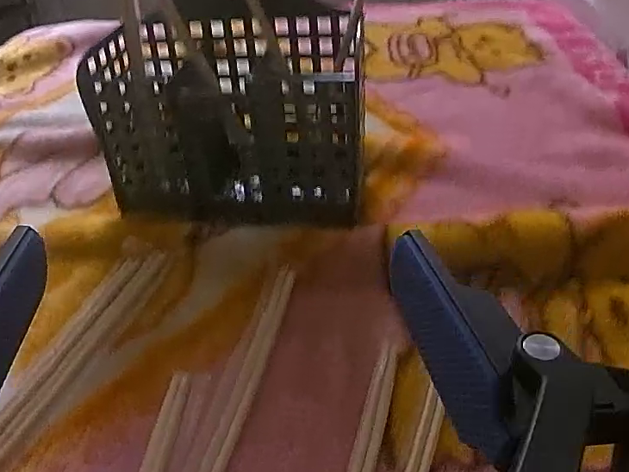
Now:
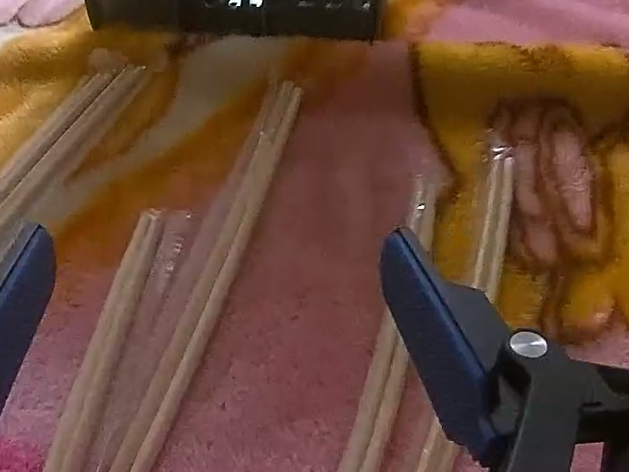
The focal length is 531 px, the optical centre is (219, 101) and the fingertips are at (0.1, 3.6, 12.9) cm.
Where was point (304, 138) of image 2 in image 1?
[296, 312]
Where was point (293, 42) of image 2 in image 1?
[287, 231]
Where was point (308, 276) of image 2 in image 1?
[301, 418]
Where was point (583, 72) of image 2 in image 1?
[526, 238]
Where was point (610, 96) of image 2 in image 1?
[550, 253]
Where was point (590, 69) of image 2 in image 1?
[532, 235]
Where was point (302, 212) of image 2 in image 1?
[295, 371]
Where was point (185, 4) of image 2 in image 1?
[198, 196]
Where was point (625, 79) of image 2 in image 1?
[563, 238]
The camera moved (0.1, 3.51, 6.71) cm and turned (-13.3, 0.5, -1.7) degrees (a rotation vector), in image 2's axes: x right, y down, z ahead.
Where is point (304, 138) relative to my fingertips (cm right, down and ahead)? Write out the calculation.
In image 1: (296, 312)
Lens distortion: too large to triangulate
Estimated depth ≈ 22.4 cm
Right of the camera = (x - centre x) * depth / focal length = (304 - 219) * 22.4 / 531 = 3.6 cm
Down from the camera = (y - centre y) * depth / focal length = (138 - 101) * 22.4 / 531 = 1.6 cm
From the fingertips = (right, down, depth) - fingertips = (3.6, 1.6, 22.4) - (0.1, 3.6, 12.9) = (3.5, -2.0, 9.5) cm
Is that point where the fingertips would close? no
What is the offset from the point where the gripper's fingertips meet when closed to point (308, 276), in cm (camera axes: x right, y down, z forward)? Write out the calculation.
In image 1: (301, 418)
Lens distortion: too large to triangulate
Estimated depth ≈ 17.4 cm
Right of the camera ≈ 3.1 cm
Down from the camera ≈ 6.0 cm
From the fingertips = (right, down, depth) - fingertips = (3.1, 6.0, 17.4) - (0.1, 3.6, 12.9) = (3.0, 2.4, 4.5) cm
Is that point where the fingertips would close? no
